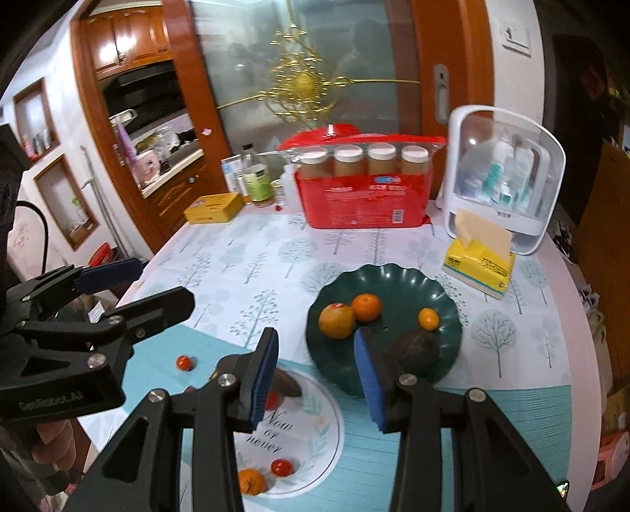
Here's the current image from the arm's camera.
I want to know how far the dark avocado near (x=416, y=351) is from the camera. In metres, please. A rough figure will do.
0.27
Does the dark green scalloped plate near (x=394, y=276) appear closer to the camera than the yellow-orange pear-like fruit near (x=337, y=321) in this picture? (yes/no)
no
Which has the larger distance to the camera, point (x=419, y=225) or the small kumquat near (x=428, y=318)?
point (x=419, y=225)
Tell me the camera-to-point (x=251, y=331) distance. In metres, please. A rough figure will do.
0.40
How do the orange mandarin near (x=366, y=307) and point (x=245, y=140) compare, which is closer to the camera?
orange mandarin near (x=366, y=307)
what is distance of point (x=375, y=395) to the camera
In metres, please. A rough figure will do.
0.08
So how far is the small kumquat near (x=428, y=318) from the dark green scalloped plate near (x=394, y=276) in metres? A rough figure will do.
0.11
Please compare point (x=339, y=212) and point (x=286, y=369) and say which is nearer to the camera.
point (x=286, y=369)
